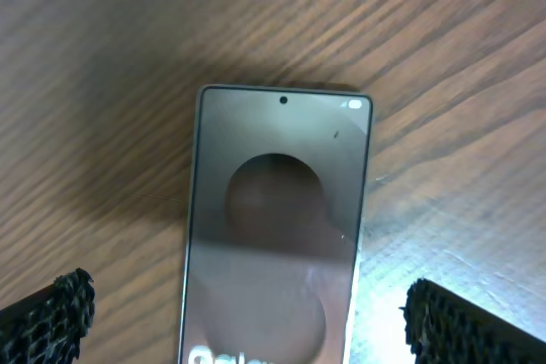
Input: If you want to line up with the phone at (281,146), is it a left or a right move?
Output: right
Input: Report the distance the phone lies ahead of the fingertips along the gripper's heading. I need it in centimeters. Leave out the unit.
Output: 6.8
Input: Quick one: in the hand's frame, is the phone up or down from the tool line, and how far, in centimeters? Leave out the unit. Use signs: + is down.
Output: -2.2
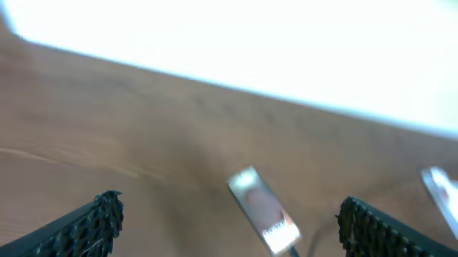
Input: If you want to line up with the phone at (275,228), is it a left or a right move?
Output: right
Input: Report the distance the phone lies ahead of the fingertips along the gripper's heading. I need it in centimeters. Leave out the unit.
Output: 24.1
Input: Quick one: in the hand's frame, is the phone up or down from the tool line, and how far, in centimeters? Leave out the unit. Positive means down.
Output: 29.0
